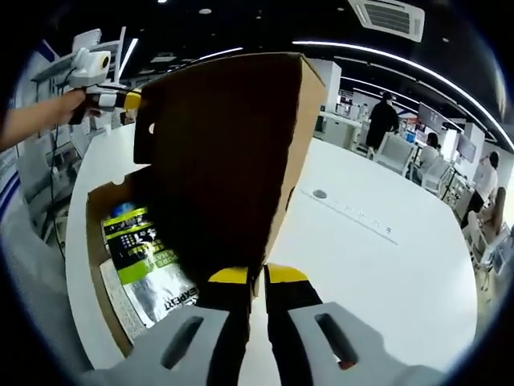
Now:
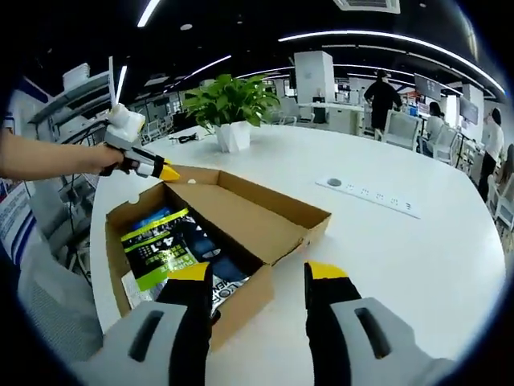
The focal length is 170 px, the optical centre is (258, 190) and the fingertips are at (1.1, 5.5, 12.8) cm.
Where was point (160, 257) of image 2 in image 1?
[143, 249]
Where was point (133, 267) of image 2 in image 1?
[114, 256]
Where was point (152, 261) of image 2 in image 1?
[136, 252]
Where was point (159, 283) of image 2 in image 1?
[142, 277]
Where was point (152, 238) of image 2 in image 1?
[136, 226]
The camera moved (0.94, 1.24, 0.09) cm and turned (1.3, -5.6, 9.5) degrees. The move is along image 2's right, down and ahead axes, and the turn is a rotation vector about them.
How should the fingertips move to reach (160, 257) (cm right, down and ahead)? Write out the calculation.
In image 1: (143, 249)
Lens distortion: too large to triangulate
Estimated depth ≈ 16.6 cm
Right of the camera ≈ -11.7 cm
Down from the camera ≈ 8.0 cm
Offset = (right, down, depth) - fingertips = (-11.7, 8.0, 16.6) - (1.1, 5.5, 12.8) = (-12.8, 2.5, 3.8) cm
Is that point where the fingertips would close? no
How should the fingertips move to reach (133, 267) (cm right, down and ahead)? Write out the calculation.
In image 1: (114, 256)
Lens distortion: too large to triangulate
Estimated depth ≈ 14.4 cm
Right of the camera ≈ -14.7 cm
Down from the camera ≈ 9.0 cm
Offset = (right, down, depth) - fingertips = (-14.7, 9.0, 14.4) - (1.1, 5.5, 12.8) = (-15.8, 3.5, 1.6) cm
Is that point where the fingertips would close? no
